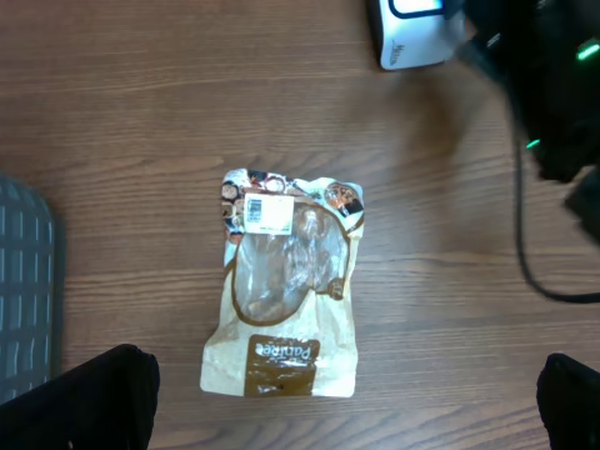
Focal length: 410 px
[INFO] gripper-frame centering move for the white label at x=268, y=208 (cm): 8.1 left, 9.2 down
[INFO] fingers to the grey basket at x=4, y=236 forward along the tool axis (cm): 20.8
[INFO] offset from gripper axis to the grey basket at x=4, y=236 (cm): 27.0 left, 7.4 down
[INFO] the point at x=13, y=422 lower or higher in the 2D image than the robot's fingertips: lower
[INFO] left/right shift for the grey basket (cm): 27.0 left
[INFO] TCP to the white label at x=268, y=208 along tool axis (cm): 30.5
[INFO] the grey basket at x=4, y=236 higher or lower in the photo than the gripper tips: higher
